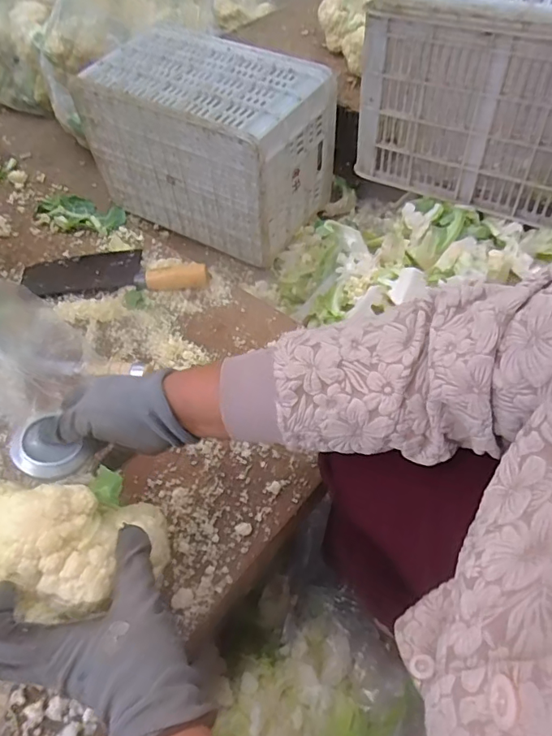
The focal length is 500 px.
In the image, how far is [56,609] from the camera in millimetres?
330

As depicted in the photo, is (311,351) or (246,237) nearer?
(311,351)

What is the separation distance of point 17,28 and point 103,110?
59.1 centimetres

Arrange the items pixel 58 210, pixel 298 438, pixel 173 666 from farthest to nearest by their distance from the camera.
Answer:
pixel 58 210 > pixel 298 438 > pixel 173 666

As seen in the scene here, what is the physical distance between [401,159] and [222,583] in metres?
0.683

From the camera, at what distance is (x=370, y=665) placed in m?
0.564

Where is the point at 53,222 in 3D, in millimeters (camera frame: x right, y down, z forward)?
(-337, -219, 757)

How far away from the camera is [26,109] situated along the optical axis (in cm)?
144.0

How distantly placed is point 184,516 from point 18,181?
654mm

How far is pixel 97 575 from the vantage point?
32.9cm

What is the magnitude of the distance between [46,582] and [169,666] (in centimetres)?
9.6

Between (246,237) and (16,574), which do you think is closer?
(16,574)

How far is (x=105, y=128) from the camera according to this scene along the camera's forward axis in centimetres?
103.7

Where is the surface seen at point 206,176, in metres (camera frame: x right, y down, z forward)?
(-0.140, -0.385, 1.007)

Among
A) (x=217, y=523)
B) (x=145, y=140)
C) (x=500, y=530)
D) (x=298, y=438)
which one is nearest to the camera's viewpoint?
(x=500, y=530)

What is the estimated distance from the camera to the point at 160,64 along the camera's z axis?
995 millimetres

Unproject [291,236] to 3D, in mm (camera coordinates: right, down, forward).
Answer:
(34, -297, 1133)

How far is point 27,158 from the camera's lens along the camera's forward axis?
1375 millimetres

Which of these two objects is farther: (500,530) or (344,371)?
(344,371)

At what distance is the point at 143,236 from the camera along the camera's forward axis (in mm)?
745

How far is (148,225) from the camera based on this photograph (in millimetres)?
1212

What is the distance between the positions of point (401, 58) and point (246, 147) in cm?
30.3

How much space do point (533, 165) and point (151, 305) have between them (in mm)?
569
